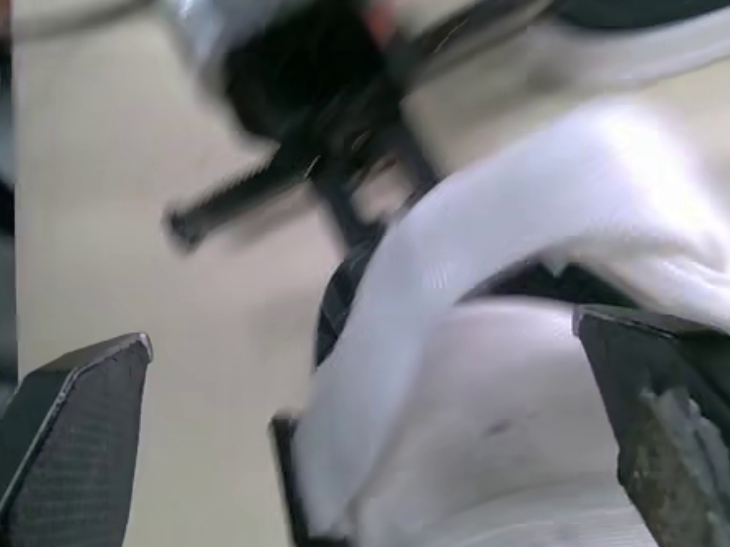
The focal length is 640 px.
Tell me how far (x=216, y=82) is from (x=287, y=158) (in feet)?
0.09

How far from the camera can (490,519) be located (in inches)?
4.53

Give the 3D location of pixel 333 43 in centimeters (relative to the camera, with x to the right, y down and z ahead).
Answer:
(-0.8, -5.8, 16.1)

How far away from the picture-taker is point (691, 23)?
8.73 inches

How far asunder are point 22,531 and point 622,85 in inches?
9.36

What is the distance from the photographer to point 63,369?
76 mm

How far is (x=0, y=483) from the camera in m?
0.06

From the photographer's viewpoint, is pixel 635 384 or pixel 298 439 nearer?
pixel 635 384

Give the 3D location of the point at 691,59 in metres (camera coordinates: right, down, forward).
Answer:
(0.115, -0.075, 0.231)

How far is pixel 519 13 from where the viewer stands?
17.6 cm

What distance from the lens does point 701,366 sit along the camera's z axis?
0.242 feet

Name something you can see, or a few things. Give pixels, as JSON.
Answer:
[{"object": "white strap", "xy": [514, 225]}]

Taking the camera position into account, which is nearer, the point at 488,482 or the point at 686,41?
the point at 488,482

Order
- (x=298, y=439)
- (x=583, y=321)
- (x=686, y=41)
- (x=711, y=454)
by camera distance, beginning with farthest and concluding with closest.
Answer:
(x=686, y=41) > (x=298, y=439) > (x=583, y=321) > (x=711, y=454)

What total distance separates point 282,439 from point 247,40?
0.10 metres

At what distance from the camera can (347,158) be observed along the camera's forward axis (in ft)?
0.58

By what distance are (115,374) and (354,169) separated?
108 millimetres

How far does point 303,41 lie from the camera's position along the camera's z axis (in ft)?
0.52
